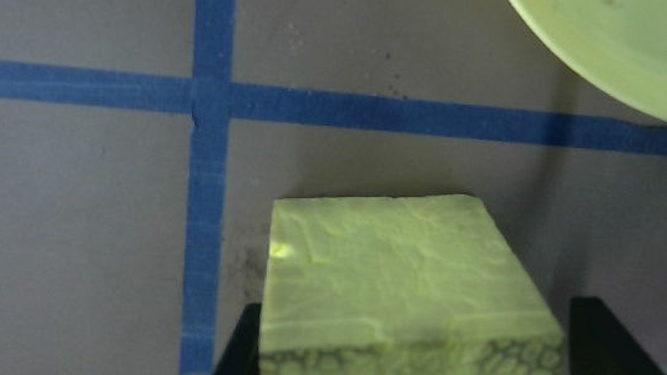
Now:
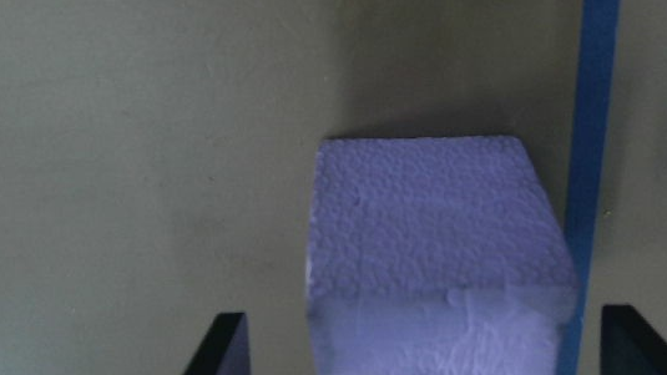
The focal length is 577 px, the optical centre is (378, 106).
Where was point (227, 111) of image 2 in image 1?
[627, 288]
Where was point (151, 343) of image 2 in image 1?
out of view
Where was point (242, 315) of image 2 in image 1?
on the gripper
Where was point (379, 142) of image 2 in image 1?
out of view
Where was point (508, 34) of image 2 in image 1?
out of view
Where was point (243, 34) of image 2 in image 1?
out of view
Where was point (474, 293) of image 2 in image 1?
out of view
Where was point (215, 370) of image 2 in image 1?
on the gripper
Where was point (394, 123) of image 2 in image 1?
out of view
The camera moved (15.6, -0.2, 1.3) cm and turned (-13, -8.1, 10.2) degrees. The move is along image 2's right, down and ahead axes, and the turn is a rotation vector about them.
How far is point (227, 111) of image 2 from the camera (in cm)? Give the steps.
Match in image 1: (627, 288)
Lens distortion: small
With the camera's turn undone = (627, 288) rotated by (13, 8.1, -10.2) degrees = (738, 105)
Shift in x = 738 - 227 = 511 px
Pixels from centre = 738 - 378 = 360 px
Depth = (focal length · move right - pixels from centre · move ahead) / shift = (577 · 15.6 - 360 · 1.3) / 511 = (9001.2 - 468) / 511 = 8533.2 / 511 = 16.7 cm
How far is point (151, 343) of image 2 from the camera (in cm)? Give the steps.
Match in image 1: out of view, so can't triangulate
Depth by eye ≈ 21.1 cm
